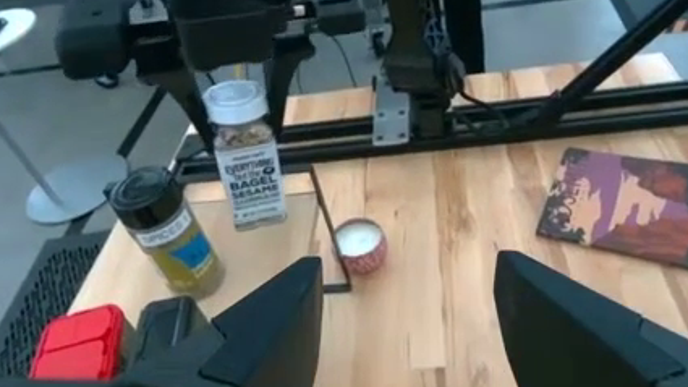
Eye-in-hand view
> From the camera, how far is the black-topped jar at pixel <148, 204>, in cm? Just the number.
34.5
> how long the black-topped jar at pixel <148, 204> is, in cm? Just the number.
11.1
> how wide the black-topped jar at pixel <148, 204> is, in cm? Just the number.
4.1
